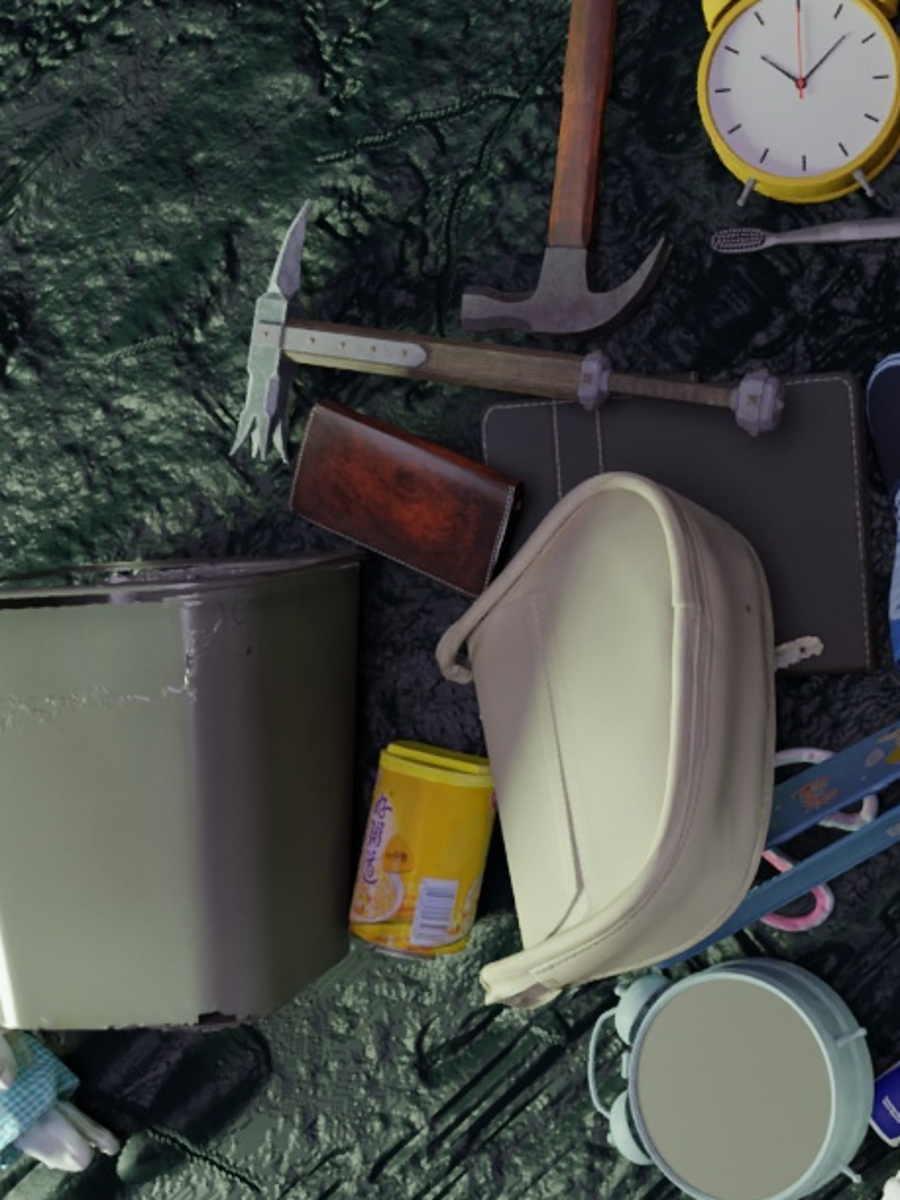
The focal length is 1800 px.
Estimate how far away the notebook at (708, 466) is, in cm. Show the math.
Edges: (483, 458), (866, 461)
Actual size parallel to the image plane ≈ 20.6 cm
Size in pixels = √((866 - 483)² + (461 - 458)²) = 383 px
Depth = focal length × actual size / size in pixels = 1800 × 20.6 / 383 = 96.8 cm
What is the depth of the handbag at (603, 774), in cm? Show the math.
Edges: (620, 474), (620, 975)
Actual size parallel to the image plane ≈ 25.2 cm
Size in pixels = 975 - 474 = 501 px
Depth = focal length × actual size / size in pixels = 1800 × 25.2 / 501 = 90.5 cm
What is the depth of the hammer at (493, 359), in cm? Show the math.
Edges: (279, 247), (776, 429)
Actual size parallel to the image plane ≈ 28.2 cm
Size in pixels = √((776 - 279)² + (429 - 247)²) = 529 px
Depth = focal length × actual size / size in pixels = 1800 × 28.2 / 529 = 96.0 cm
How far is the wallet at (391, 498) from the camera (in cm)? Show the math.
Edges: (300, 448), (505, 543)
Actual size parallel to the image plane ≈ 12.1 cm
Size in pixels = √((505 - 300)² + (543 - 448)²) = 226 px
Depth = focal length × actual size / size in pixels = 1800 × 12.1 / 226 = 96.4 cm
